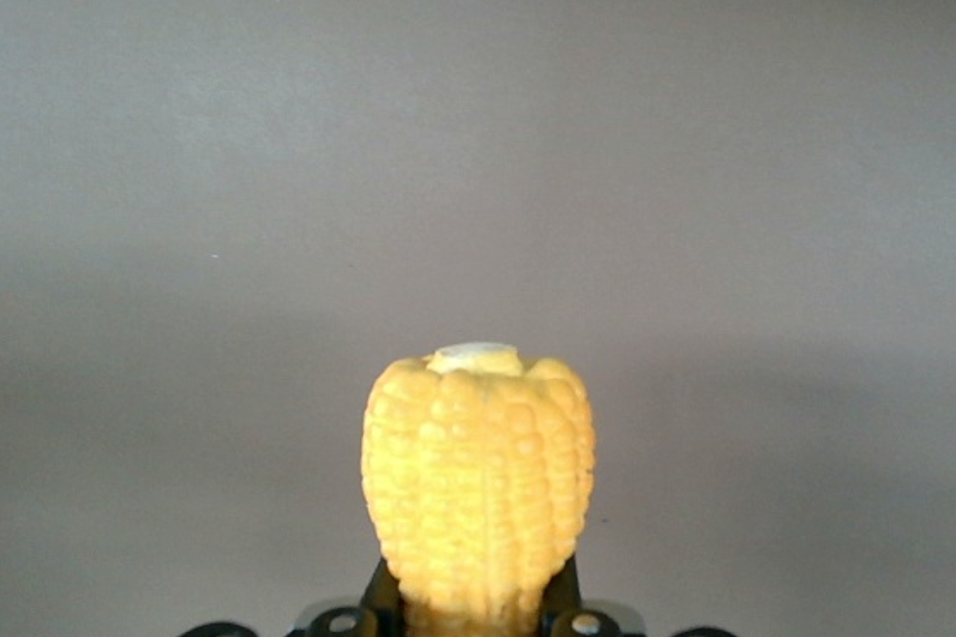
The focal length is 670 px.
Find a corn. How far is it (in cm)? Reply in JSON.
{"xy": [477, 454], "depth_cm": 12.0}
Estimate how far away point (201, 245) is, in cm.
38.3
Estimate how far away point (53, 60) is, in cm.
37.1
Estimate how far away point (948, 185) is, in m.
0.353
